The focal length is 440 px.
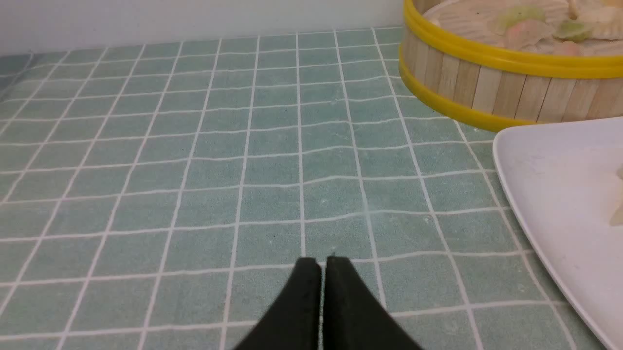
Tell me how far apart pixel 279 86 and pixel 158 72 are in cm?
14.6

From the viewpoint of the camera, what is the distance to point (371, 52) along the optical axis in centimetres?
51.2

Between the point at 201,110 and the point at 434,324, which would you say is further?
the point at 201,110

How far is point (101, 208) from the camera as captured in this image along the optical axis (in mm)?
340

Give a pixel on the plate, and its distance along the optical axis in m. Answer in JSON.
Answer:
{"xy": [550, 194], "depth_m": 0.316}

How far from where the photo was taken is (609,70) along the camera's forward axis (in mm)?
328

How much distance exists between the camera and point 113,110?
445mm

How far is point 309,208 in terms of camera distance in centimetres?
32.8

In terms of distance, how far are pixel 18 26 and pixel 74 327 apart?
444mm

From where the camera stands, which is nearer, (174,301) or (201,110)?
(174,301)

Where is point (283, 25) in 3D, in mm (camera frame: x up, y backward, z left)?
(197, -557, 38)

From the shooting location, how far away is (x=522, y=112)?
0.364 meters

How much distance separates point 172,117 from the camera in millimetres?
430

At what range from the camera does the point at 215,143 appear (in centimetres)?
39.5

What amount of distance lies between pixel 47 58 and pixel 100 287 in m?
0.386

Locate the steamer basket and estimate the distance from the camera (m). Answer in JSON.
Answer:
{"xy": [486, 88], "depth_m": 0.366}

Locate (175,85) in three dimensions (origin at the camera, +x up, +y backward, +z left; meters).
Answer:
(0.103, -0.478, 0.150)

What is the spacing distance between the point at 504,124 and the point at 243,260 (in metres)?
0.246
